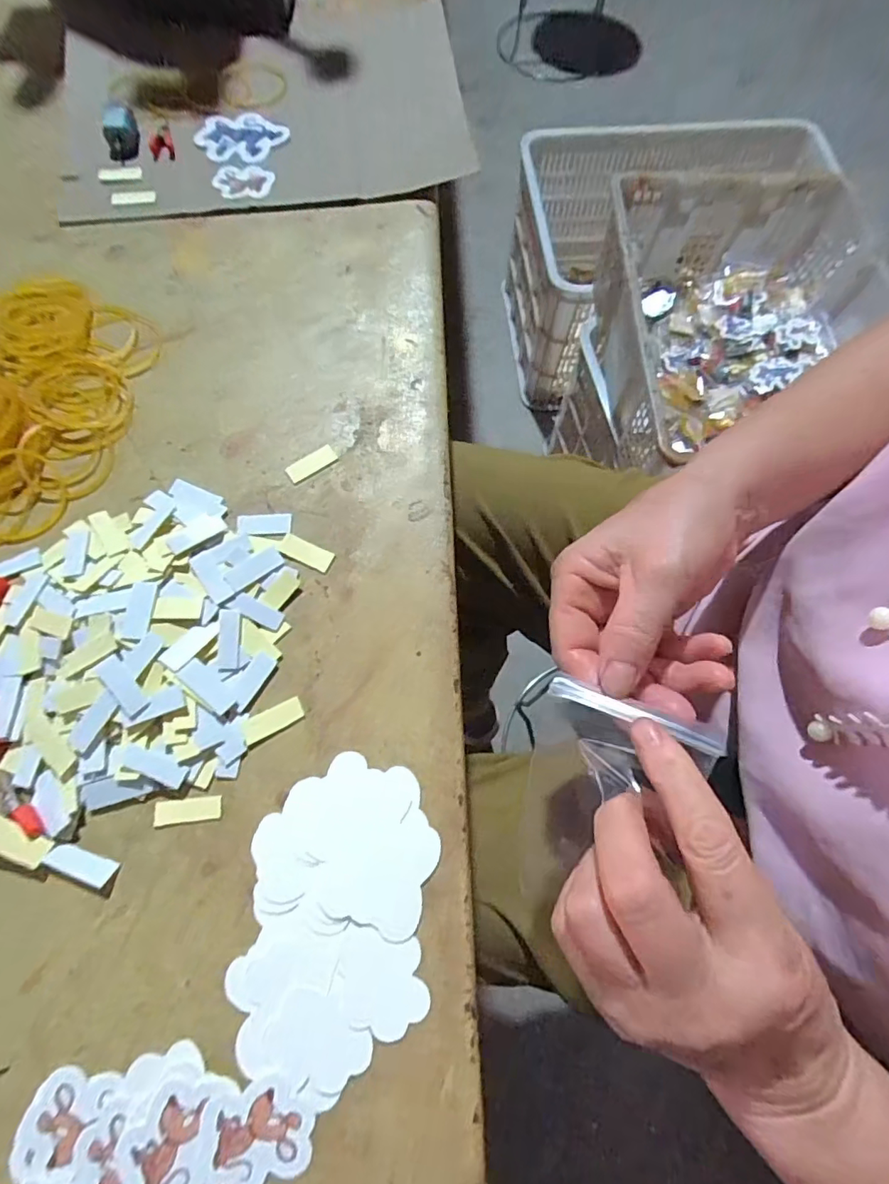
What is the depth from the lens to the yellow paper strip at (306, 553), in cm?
26.7
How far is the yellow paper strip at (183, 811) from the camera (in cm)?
22.6
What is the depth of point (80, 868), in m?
0.216
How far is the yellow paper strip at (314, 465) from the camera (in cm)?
28.4
